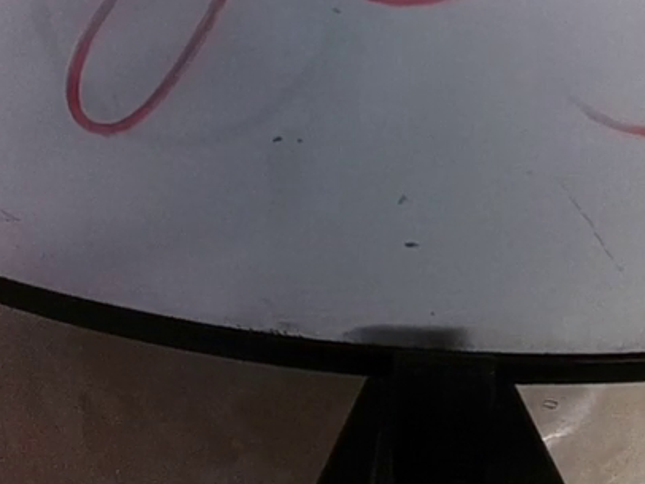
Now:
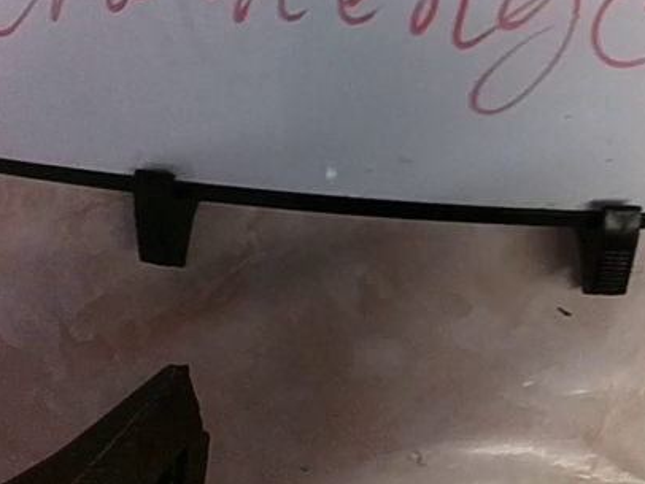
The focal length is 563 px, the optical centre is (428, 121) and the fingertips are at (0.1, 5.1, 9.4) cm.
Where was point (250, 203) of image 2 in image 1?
out of view
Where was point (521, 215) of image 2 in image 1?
[220, 338]
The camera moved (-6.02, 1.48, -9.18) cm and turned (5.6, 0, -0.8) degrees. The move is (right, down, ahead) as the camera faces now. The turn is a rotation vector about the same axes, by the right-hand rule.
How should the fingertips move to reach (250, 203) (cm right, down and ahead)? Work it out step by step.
In image 1: out of view, so can't triangulate
Estimated depth ≈ 16.8 cm
Right of the camera ≈ -5.6 cm
Down from the camera ≈ 2.6 cm
Offset = (right, down, depth) - fingertips = (-5.6, 2.6, 16.8) - (0.1, 5.1, 9.4) = (-5.7, -2.5, 7.4) cm
Would closing now pinch that exact spot? no
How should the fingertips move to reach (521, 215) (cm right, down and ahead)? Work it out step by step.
In image 1: (220, 338)
Lens distortion: large, but it has little effect on this depth
Corrected for the turn = (220, 338) rotated by (-5.6, 0, 0.8) degrees = (207, 401)
Disparity in x = 207 - 521 = -314 px
Pixels from centre = 207 - 428 = -221 px
Depth = (focal length · move right - pixels from centre · move ahead) / disparity = (563 · (-6.02) - (-221) · (-9.18)) / (-314) = (-3389.26 - 2028.78) / (-314) = -5418.04 / (-314) = 17.3 cm
Right of the camera = (x - centre x) · depth / focal length = (521 - 428) · 17.3 / 563 = 2.9 cm
Down from the camera = (y - centre y) · depth / focal length = (215 - 121) · 17.3 / 563 = 2.9 cm
Offset = (right, down, depth) - fingertips = (2.9, 2.9, 17.3) - (0.1, 5.1, 9.4) = (2.8, -2.2, 7.9) cm
Would closing now pinch that exact spot? no
